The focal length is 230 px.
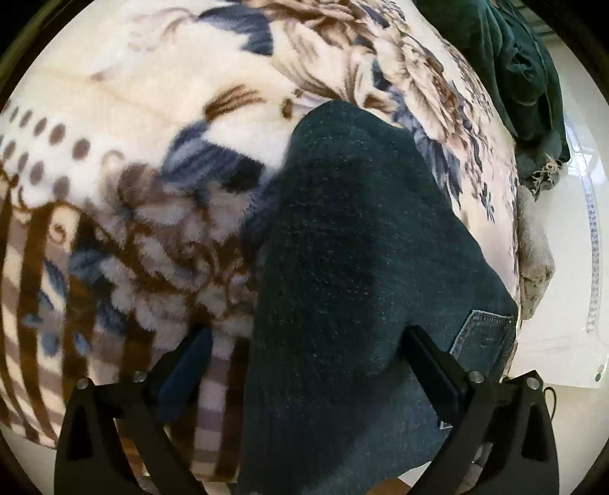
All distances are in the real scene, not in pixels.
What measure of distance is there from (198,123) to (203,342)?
9.8 cm

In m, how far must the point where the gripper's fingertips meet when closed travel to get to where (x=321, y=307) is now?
0.040

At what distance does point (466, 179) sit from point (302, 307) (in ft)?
0.833

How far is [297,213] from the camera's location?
101 mm

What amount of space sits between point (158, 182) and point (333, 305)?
0.298ft

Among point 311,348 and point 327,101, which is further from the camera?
point 327,101

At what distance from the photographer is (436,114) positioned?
0.627 ft

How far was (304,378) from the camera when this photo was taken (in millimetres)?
85

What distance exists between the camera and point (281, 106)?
107 millimetres

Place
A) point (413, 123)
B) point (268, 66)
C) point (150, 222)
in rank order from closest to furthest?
point (150, 222), point (268, 66), point (413, 123)

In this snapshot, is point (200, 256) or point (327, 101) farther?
point (327, 101)

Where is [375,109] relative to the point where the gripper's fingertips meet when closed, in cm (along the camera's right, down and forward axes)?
(5.1, -14.3, 1.1)

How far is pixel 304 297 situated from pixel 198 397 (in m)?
0.073

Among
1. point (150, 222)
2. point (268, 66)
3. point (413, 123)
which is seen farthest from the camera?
point (413, 123)

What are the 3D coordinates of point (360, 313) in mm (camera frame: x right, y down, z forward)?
(24, 24, 98)

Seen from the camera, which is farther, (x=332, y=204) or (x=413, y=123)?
(x=413, y=123)

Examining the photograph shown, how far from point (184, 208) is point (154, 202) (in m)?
0.014

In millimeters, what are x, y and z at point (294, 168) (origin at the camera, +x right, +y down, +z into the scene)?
(-5, -42, 104)

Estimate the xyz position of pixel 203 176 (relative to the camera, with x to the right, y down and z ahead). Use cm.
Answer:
(-4.5, -3.5, 9.0)

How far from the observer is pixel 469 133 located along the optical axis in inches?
9.40

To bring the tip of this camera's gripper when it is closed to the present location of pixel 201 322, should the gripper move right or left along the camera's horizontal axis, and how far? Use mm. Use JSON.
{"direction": "left", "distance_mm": 45}

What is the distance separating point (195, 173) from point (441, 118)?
0.256 meters

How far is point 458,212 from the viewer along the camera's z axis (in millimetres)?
200

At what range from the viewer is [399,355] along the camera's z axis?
4.18 inches

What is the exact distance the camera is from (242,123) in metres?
0.098

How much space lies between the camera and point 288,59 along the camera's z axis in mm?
106

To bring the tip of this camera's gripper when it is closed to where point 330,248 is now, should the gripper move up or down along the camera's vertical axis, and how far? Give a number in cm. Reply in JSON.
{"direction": "up", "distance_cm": 3.8}
